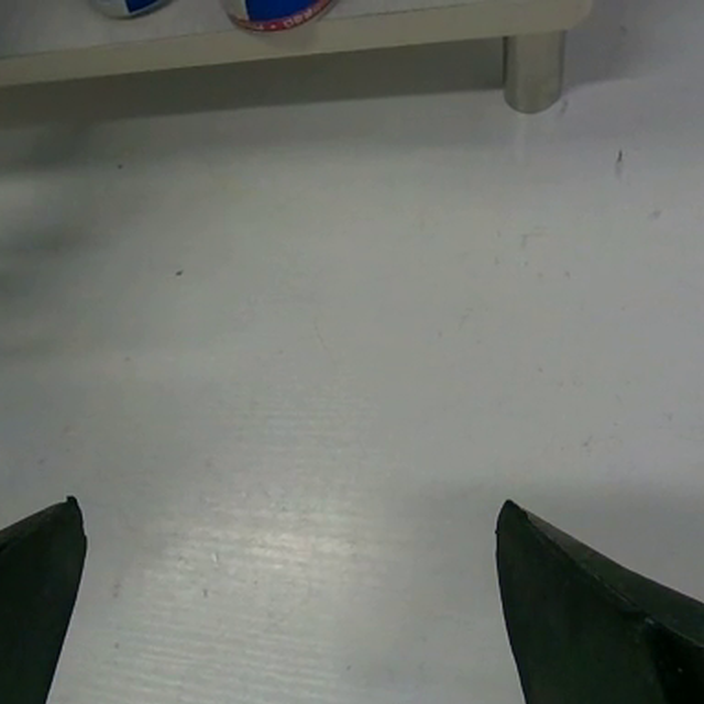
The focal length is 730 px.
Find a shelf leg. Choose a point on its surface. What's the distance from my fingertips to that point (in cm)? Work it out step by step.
Where the fingertips would meet: at (286, 526), depth ≈ 14.9 cm
Shelf leg: at (536, 55), depth ≈ 28.2 cm
Forward = object depth − fingertip depth = 28.2 − 14.9 = 13.3 cm
Right of the fingertips ≈ 9.3 cm
Down from the fingertips ≈ -16.8 cm
Straight-line distance = √(forward² + right² + down²) = √(13.3² + 9.3² + (-16.8)²) = 23.4 cm
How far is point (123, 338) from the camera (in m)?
0.33
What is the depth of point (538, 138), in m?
0.30
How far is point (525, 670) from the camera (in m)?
0.13
